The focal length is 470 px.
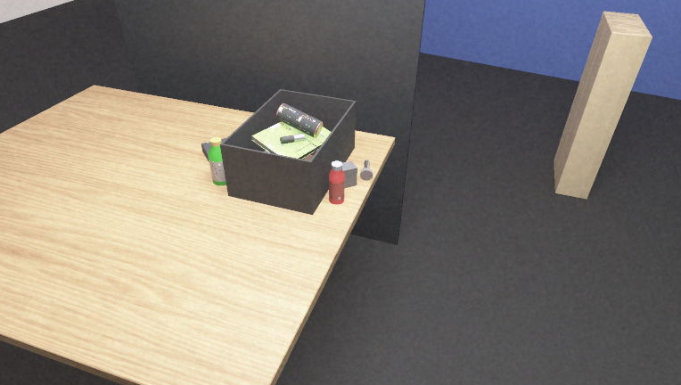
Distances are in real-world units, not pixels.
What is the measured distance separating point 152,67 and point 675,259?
2.570 m

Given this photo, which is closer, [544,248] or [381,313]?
[381,313]

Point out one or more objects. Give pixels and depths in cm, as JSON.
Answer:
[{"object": "can", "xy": [299, 120], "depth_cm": 136.2}, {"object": "bottle", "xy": [336, 184], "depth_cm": 126.8}]

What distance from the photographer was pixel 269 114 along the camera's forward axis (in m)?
1.476

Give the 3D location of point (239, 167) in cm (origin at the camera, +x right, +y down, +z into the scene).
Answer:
(-27.3, -6.9, 126.0)

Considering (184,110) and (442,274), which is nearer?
(184,110)

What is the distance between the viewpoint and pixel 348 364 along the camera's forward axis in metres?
1.709

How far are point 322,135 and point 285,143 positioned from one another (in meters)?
0.130

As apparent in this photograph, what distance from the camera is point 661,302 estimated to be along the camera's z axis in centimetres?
196.1

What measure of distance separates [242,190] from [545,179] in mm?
2021

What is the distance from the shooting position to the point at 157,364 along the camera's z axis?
897mm

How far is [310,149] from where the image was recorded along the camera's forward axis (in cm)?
135.1

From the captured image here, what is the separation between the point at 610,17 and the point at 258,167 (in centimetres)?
198.6

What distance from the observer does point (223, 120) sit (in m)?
1.710

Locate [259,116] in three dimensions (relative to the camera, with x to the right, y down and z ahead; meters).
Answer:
(-0.244, -0.230, 1.414)

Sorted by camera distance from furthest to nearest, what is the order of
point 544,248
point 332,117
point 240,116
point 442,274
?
1. point 544,248
2. point 442,274
3. point 240,116
4. point 332,117

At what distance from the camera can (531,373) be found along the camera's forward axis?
5.522 feet

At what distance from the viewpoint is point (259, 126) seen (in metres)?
1.428
